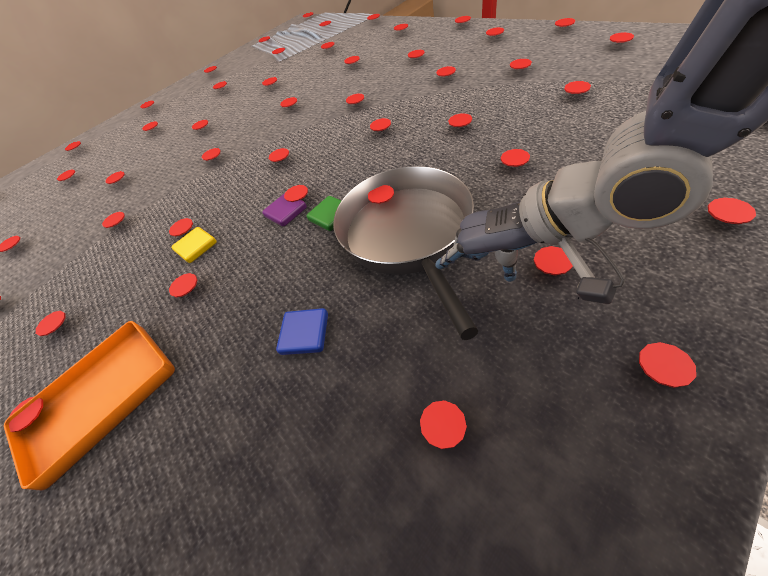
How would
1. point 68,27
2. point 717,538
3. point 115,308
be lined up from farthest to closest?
point 68,27
point 115,308
point 717,538

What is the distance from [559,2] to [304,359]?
2529 mm

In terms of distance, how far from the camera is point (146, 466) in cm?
43.4

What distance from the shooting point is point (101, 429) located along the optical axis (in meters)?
0.460

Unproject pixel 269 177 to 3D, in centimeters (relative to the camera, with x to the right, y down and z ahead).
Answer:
(-27.4, -26.4, 79.2)

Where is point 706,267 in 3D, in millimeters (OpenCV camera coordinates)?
(435, -28, 447)

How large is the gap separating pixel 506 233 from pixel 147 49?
1.829m

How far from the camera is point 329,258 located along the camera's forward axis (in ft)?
1.950

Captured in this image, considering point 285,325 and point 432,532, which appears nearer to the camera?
point 432,532

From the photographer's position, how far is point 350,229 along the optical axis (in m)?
0.621

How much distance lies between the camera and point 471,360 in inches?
17.09

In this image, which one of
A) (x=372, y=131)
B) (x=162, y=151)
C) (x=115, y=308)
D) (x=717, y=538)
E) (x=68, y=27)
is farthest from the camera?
(x=68, y=27)

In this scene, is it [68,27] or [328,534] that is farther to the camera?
[68,27]

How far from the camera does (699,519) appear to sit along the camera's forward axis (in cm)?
30.5

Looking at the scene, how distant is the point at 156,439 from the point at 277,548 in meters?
0.233

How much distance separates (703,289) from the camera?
430 mm

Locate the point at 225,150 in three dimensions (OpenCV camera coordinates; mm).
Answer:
(-439, -381, 918)

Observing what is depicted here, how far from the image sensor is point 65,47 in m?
1.239

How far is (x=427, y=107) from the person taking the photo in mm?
844

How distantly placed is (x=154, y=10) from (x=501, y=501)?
203.0 centimetres

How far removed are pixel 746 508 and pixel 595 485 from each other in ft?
0.402

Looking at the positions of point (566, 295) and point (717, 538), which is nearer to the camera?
point (717, 538)

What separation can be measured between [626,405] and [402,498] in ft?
0.882
